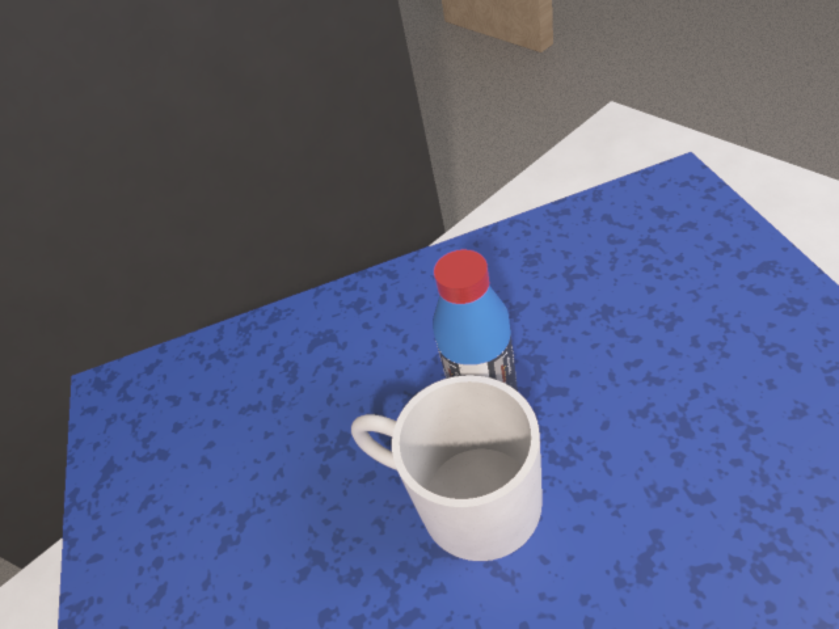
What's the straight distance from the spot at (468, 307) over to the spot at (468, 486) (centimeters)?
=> roughly 13.6 cm
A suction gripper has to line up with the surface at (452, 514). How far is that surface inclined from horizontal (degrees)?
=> roughly 89°
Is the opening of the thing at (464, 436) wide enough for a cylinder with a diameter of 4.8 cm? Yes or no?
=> yes
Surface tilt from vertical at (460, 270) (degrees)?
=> roughly 90°
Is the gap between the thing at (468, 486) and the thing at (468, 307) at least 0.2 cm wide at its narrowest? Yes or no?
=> yes
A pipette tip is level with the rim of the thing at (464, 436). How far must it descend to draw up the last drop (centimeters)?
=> roughly 8.0 cm
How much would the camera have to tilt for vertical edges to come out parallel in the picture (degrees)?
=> roughly 48°
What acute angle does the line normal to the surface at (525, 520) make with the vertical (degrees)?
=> roughly 88°
